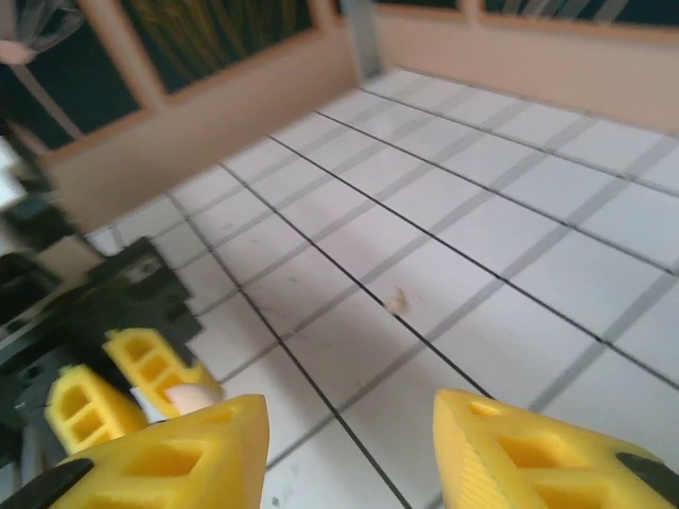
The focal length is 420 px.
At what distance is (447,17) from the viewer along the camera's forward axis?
66.3cm

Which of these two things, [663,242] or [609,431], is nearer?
[609,431]

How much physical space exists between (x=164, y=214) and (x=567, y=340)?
1.846 ft

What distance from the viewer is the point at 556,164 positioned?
0.500 metres

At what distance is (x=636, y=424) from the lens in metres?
0.286

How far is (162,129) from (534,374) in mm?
673

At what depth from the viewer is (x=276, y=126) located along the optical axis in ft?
2.709

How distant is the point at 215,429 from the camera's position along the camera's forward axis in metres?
0.073

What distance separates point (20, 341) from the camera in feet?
0.594

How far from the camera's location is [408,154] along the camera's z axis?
0.595 meters

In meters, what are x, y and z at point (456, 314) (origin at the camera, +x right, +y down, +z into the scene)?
(0.108, 0.051, 0.385)

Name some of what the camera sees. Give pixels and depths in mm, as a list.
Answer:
- white tiles (499,212): 466 mm

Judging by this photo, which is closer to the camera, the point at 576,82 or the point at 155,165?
the point at 576,82

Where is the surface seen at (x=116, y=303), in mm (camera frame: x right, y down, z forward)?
(-102, 20, 190)

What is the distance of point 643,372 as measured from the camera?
12.15 inches

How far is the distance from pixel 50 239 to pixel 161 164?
634 mm

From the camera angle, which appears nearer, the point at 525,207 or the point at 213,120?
the point at 525,207

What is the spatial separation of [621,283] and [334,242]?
289 millimetres
